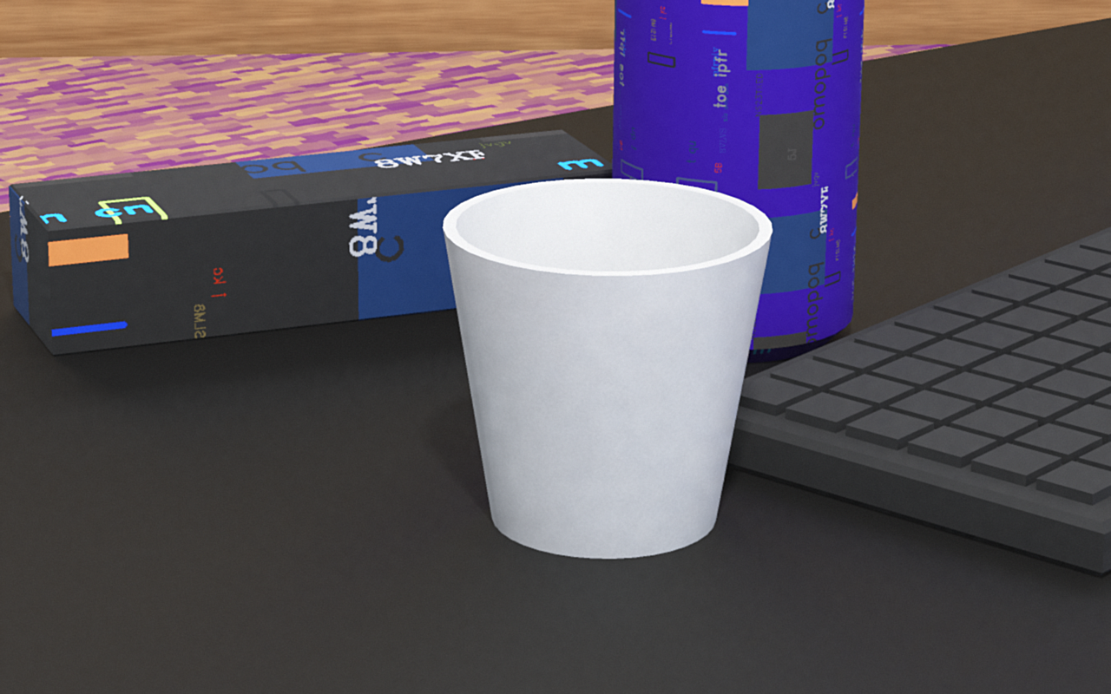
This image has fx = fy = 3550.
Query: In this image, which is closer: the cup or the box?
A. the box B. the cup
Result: B
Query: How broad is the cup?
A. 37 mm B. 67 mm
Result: B
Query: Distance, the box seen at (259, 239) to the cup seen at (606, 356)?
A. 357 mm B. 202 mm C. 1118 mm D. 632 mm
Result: B
